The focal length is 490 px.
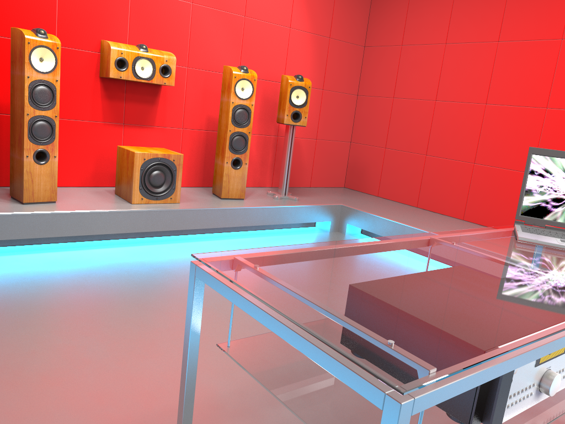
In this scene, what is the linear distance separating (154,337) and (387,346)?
1.59 m

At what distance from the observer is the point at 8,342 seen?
1893 mm

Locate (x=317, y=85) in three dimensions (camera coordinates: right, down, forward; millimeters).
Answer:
(349, -1256, 4876)

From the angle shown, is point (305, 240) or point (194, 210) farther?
point (305, 240)

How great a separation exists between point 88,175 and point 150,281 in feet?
4.79

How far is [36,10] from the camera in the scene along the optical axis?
3.29m

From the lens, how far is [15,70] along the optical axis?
2932 millimetres

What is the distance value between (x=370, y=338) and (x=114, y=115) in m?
3.48

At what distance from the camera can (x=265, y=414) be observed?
5.37 ft

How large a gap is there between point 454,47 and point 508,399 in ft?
13.2

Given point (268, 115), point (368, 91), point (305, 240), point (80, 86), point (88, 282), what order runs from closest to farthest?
point (88, 282) < point (80, 86) < point (305, 240) < point (268, 115) < point (368, 91)

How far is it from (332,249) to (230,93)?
2829mm

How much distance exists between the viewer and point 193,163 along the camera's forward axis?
13.9 ft

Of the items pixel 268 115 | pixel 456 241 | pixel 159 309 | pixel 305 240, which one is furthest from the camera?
pixel 268 115

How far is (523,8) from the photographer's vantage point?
150 inches

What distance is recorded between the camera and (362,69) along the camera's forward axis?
5.16m

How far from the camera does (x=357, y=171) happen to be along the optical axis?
526cm

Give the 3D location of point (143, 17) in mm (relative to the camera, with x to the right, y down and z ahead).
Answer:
(-1057, -1476, 3713)

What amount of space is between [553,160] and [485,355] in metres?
1.25

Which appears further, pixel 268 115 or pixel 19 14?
pixel 268 115

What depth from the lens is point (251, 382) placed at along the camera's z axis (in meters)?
1.82

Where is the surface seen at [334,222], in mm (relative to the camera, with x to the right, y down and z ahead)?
(463, 95, 4341)
